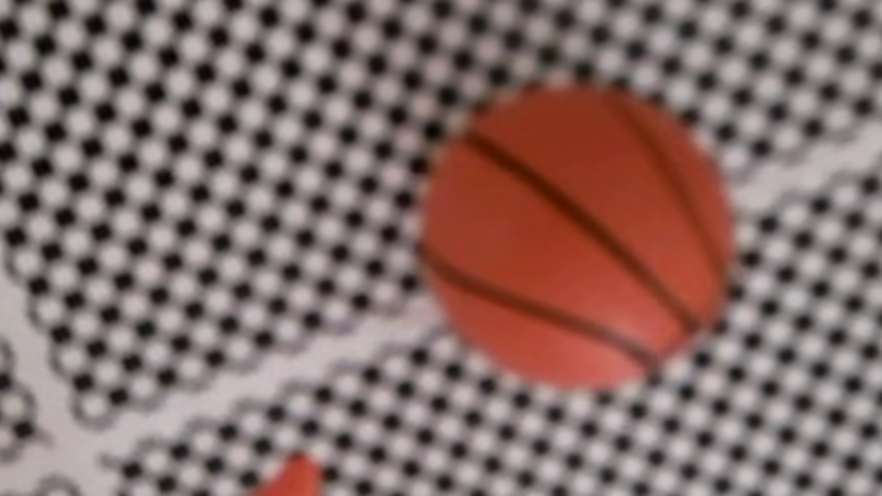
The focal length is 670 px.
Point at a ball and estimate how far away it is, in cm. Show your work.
Location: (578, 243)
Edge pixels: (423, 237), (733, 237)
Apparent span = 733 − 423 = 310 px
Actual span ≈ 5.7 cm
Depth = focal length × actual span / apparent span = 670 × 5.7 / 310 = 12.3 cm
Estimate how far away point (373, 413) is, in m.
0.183
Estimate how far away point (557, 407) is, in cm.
18.5
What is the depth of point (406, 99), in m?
0.170
